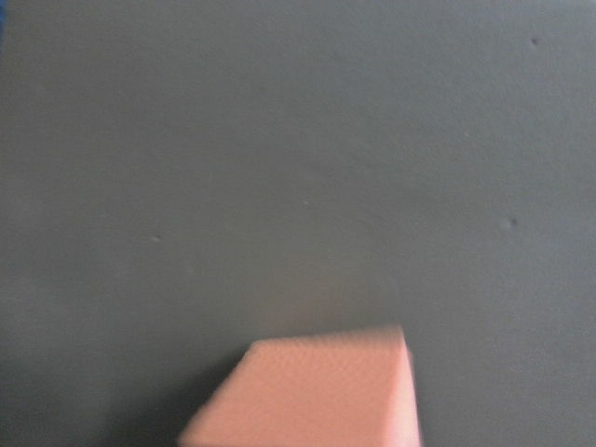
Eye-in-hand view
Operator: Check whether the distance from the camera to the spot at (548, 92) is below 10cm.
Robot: Nope.
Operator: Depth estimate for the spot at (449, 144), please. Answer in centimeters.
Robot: 15.8cm.
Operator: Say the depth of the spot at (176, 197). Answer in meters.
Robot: 0.165m.
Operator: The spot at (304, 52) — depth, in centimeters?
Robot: 15.3cm.
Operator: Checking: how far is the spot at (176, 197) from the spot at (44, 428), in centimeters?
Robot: 12.1cm.
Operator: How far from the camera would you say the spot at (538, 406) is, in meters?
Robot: 0.179m.
